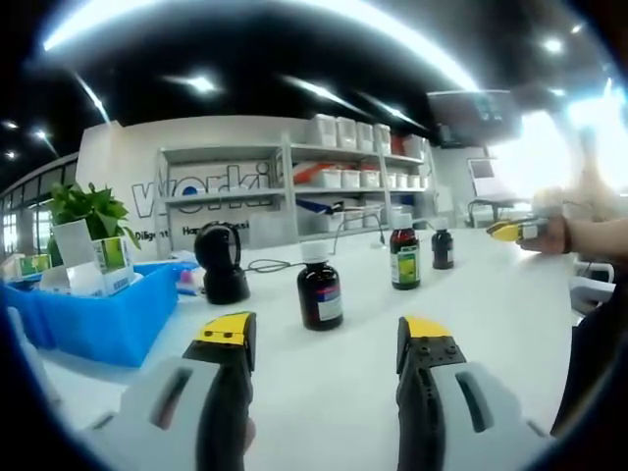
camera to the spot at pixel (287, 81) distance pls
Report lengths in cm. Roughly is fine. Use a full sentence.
The z-distance from the camera to the spot at pixel (287, 81) is 250 cm.
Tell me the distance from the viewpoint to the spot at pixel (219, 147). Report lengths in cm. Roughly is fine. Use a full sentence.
The distance from the camera to the spot at pixel (219, 147) is 202 cm.
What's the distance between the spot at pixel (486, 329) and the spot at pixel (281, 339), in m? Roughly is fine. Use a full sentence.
distance from the spot at pixel (486, 329) to the spot at pixel (281, 339) is roughly 0.21 m
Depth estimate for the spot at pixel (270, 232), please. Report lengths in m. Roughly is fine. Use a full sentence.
The estimated depth of the spot at pixel (270, 232) from the camera is 2.02 m.
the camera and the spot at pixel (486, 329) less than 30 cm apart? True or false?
True
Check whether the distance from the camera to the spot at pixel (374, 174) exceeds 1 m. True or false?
True
